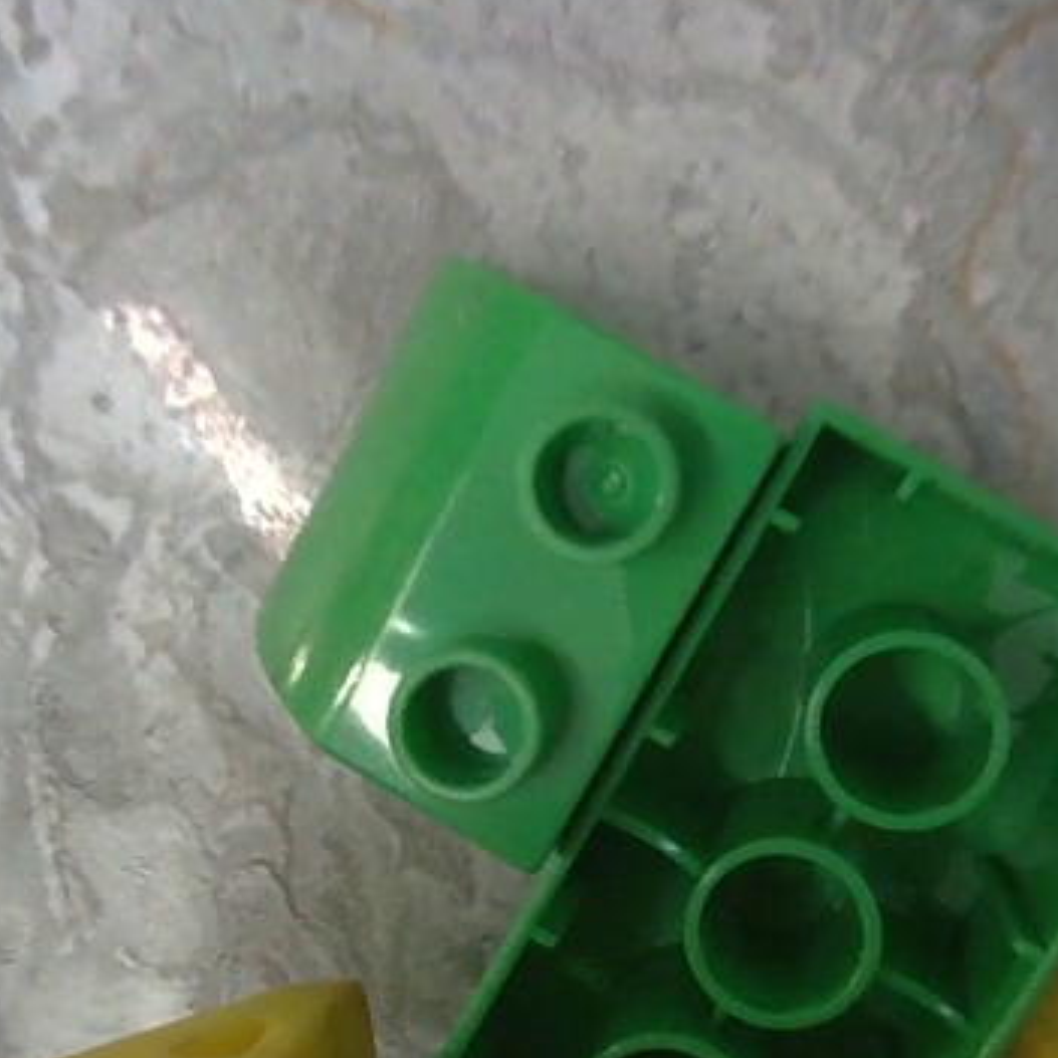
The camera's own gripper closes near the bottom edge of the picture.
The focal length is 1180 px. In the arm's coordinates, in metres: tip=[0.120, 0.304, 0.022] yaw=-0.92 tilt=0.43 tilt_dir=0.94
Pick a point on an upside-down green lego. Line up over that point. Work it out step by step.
Upside-down green lego: at (809, 941)
Going straight down, the gripper lands at: (668, 1031)
Gap right in the picture: about 0.012 m
Gap up in the picture: about 0.009 m
Picture right, in the arm's axes = (cos(yaw), sin(yaw)) = (cos(-0.92), sin(-0.92)) = (0.606, -0.796)
Picture up, in the arm's axes = (-sin(yaw), cos(yaw)) = (0.796, 0.606)
Move = gap right * picture right + gap up * picture up = 0.012 * (0.606, -0.796) + 0.009 * (0.796, 0.606) = (0.014, -0.004) m
Target = tip + move = (0.120, 0.304) + (0.014, -0.004) = (0.134, 0.300) m
Length of the move = sqrt(0.014^2 + (-0.004)^2) = 0.015 m
Lined up already (within 0.02 m)? 0.015 < 0.02, so yes
